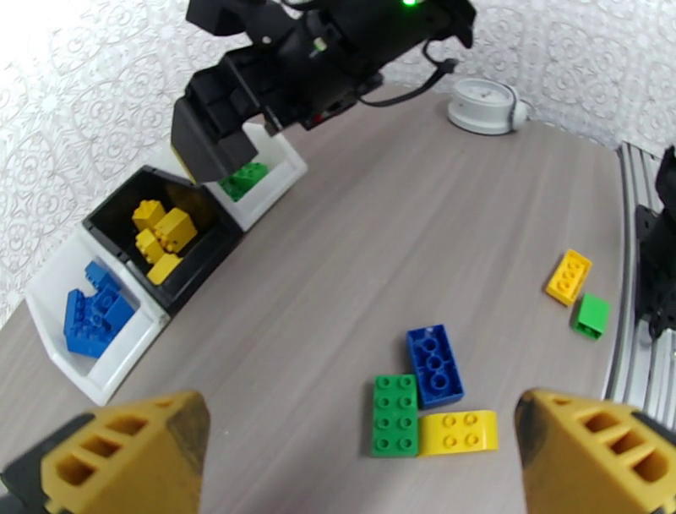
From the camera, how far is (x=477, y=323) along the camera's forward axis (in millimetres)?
298

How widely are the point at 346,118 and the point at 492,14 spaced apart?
1.169 ft

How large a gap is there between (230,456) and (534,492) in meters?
0.24

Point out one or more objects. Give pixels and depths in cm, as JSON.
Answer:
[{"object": "green square brick", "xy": [591, 315], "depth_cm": 26.9}, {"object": "white clock", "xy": [481, 106], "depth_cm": 48.8}, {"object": "yellow round-ended brick", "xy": [458, 432], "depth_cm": 21.8}, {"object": "blue oblong brick", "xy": [434, 366], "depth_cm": 26.3}, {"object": "yellow oblong brick", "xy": [569, 275], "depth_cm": 30.8}, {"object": "green oblong brick", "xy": [395, 414], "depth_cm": 23.3}]

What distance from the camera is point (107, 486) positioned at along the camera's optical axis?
4.1 cm

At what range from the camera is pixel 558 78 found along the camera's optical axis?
521mm

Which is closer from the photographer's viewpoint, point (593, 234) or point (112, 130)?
point (593, 234)

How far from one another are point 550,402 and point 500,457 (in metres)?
0.19

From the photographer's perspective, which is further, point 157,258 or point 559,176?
point 559,176

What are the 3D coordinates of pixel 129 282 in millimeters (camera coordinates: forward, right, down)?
(274, -209, 34)

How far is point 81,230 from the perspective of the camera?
1.045ft

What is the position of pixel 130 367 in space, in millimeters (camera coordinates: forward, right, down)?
(260, -209, 113)

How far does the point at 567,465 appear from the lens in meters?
0.06

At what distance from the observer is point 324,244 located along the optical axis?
0.38 metres

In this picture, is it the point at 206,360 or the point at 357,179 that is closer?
the point at 206,360

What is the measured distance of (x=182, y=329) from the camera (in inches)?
12.42

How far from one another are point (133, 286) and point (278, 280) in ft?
0.48

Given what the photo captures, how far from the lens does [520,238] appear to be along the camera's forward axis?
36.0 cm
